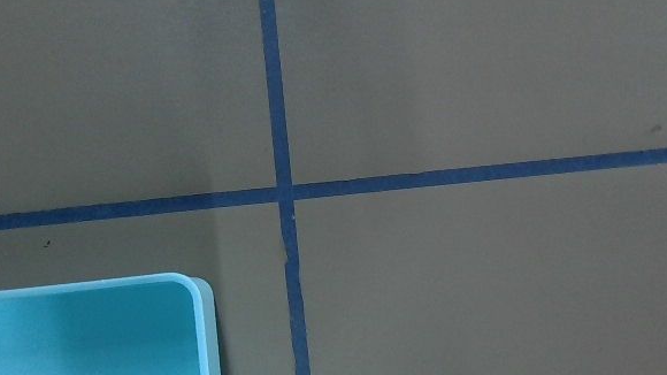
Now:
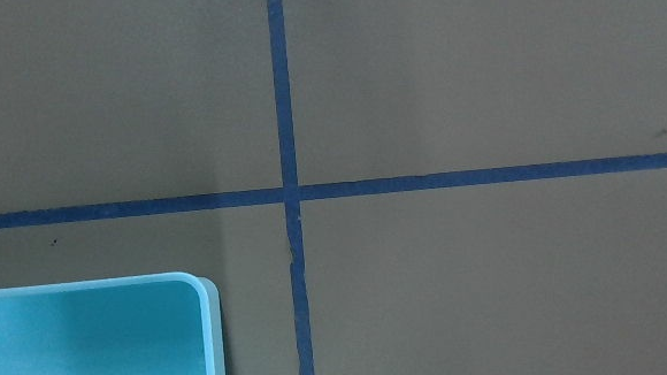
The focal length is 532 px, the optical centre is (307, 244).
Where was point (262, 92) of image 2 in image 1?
[255, 91]
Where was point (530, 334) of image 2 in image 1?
[526, 331]
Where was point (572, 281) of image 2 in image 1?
[567, 278]
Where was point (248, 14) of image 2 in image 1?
[241, 13]
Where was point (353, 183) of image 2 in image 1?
[347, 182]
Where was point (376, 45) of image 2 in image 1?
[369, 43]
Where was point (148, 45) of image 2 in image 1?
[140, 45]
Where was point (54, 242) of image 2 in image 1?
[48, 243]
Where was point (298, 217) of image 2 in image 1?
[292, 217]
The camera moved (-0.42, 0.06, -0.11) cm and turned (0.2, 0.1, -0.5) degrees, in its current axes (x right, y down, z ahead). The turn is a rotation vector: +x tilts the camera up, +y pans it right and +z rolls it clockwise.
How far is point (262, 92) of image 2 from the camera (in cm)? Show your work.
In image 1: (255, 91)
Lens distortion: small
Without the rotation = (255, 91) rotated by (-0.2, -0.1, 0.5) degrees = (255, 93)
Parallax in x = 255 − 262 = -7 px, too small to triangulate
Estimated depth ≈ 35.6 cm
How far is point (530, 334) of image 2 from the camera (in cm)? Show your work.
In image 1: (526, 331)
Lens distortion: small
Without the rotation = (526, 331) rotated by (-0.2, -0.1, 0.5) degrees = (524, 335)
Parallax in x = 524 − 530 = -6 px, too small to triangulate
Estimated depth ≈ 36.3 cm
